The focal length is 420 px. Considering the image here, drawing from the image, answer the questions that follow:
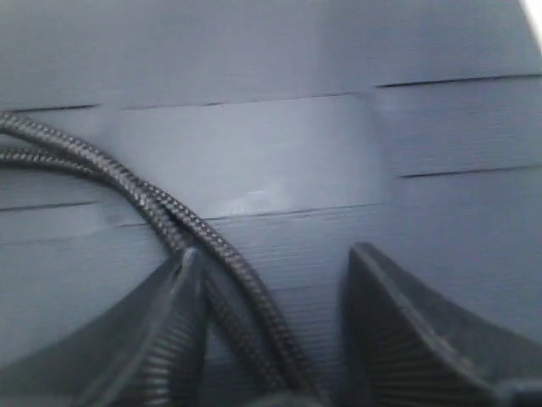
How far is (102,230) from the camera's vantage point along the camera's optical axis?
0.14m

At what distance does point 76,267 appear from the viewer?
0.14 m

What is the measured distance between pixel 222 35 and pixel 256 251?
0.285ft

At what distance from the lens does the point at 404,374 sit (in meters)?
0.08

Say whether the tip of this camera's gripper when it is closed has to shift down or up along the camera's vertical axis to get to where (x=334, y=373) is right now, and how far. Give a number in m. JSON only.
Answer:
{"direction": "down", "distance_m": 0.026}

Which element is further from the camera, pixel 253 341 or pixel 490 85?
pixel 490 85

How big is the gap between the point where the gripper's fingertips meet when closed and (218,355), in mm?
28

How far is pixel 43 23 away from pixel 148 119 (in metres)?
0.06

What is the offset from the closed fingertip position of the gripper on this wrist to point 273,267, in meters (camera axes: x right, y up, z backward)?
(0.000, 0.004, -0.020)

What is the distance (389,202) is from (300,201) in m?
0.03

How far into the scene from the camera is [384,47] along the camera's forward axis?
0.549ft

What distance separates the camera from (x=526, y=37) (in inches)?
6.71

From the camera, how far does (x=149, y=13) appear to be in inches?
6.61

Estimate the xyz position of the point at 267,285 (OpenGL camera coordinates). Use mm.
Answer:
(-1, -33, -137)

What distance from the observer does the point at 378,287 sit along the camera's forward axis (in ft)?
0.30

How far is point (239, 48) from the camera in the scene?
0.17 m

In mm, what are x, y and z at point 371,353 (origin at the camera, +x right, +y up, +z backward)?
(24, -40, -99)

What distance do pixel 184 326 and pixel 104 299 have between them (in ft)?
0.16

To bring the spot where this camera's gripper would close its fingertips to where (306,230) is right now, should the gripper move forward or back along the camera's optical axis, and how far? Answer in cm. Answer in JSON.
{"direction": "forward", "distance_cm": 2.5}

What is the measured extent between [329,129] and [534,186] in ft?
0.25

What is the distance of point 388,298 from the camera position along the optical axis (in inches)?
3.41

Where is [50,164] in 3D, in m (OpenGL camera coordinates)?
(-0.077, 0.007, -0.147)

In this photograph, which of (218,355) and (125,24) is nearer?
(218,355)

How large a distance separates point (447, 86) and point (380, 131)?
33mm

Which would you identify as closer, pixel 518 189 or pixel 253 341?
pixel 253 341
